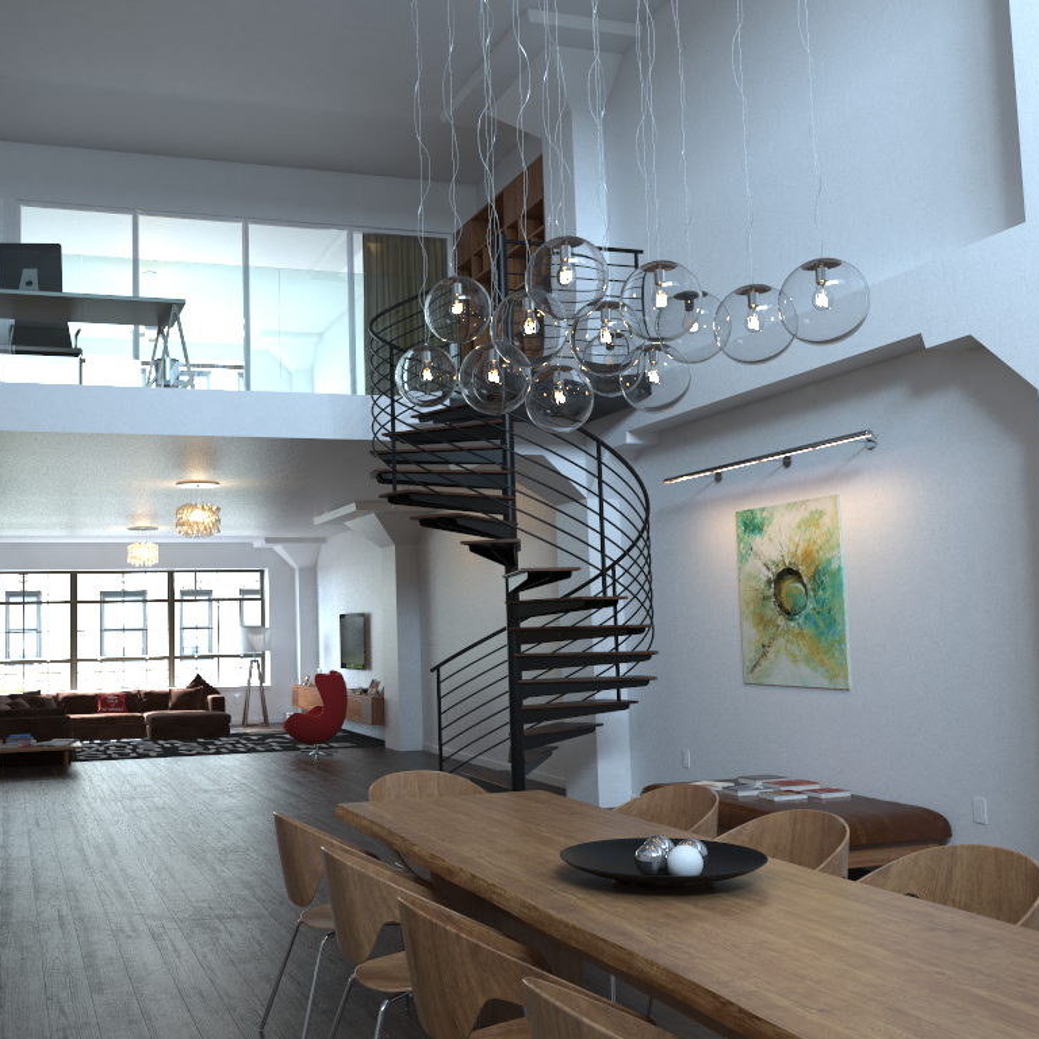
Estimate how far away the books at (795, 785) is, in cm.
742.5
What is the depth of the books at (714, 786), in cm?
757.6
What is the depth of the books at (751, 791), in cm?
728.7
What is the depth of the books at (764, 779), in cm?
773.4
